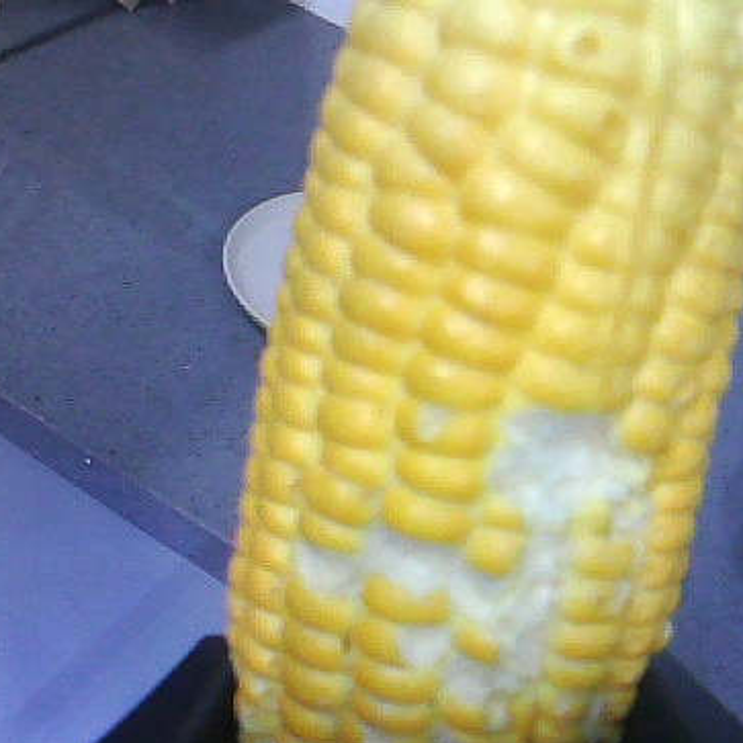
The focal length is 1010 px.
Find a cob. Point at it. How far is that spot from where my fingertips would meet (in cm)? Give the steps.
Where the fingertips would meet: pixel (440, 708), depth: about 12.0 cm
Cob: pixel (496, 367), depth: about 8.4 cm
Ahead = object depth - fingertip depth = 8.4 - 12.0 = -3.6 cm
Right of the fingertips: about 0.5 cm
Down from the fingertips: about -3.8 cm
Total distance = sqrt(ahead^2 + right^2 + down^2) = sqrt((-3.6)^2 + 0.5^2 + (-3.8)^2) = 5.3 cm
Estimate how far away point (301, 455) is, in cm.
9.1
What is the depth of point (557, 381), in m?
0.085
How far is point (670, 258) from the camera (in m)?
0.085
